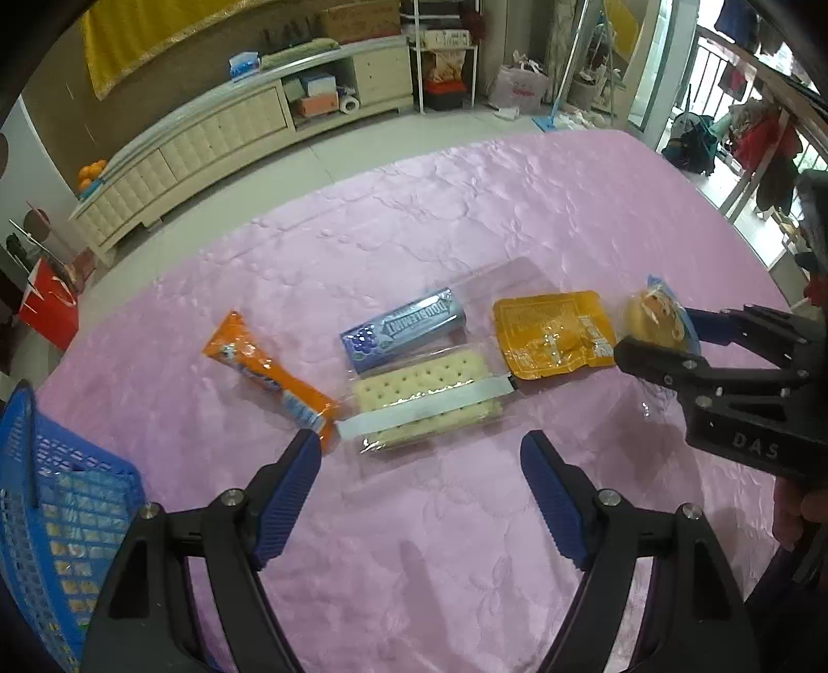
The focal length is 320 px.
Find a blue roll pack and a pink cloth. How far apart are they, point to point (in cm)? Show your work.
Blue roll pack: pixel (375, 342), depth ≈ 19.2 cm
Pink cloth: pixel (415, 559), depth ≈ 15.2 cm
Difference in the image plane ≈ 12.7 cm
Depth difference = 19.2 - 15.2 = 4.0 cm
Total distance = √(difference in the image plane² + depth difference²) = √(12.7² + 4.0²) = 13.3 cm
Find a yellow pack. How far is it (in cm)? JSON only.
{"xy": [547, 335], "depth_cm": 20.4}
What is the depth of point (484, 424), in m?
0.186
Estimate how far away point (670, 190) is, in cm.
29.7
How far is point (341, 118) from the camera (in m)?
1.118
